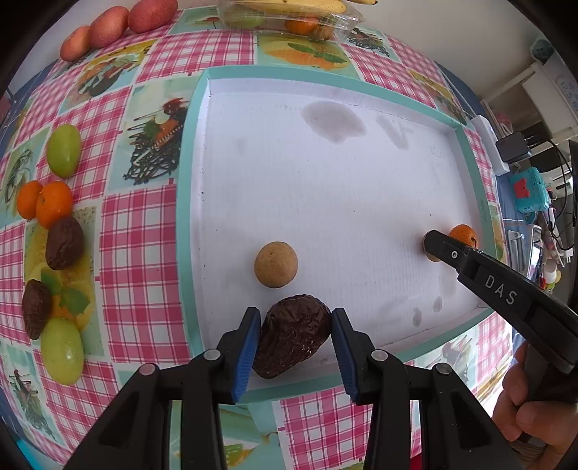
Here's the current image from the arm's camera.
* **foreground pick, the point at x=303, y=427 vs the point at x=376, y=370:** the point at x=376, y=370
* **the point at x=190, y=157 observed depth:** 4 inches
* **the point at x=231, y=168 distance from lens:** 6 inches
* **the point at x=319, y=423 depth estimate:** 5 inches
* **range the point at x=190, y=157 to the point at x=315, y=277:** 4 inches
